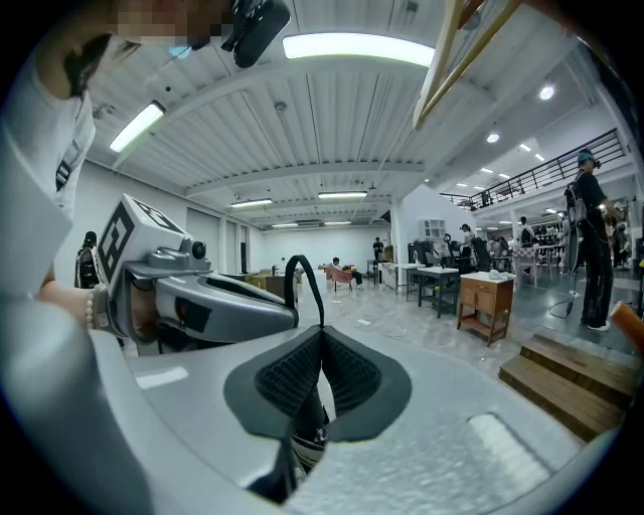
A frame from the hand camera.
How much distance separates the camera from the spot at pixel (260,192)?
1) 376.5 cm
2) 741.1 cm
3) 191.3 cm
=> 1
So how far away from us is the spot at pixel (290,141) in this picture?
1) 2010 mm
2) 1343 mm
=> 1
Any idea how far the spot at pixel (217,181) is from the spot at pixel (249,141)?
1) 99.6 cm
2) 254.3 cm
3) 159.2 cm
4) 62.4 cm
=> 3
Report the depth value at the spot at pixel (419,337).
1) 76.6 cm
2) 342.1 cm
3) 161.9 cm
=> 3
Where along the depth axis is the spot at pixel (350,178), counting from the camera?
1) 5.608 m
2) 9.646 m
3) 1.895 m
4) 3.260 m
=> 4
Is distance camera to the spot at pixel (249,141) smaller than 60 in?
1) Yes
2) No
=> 2
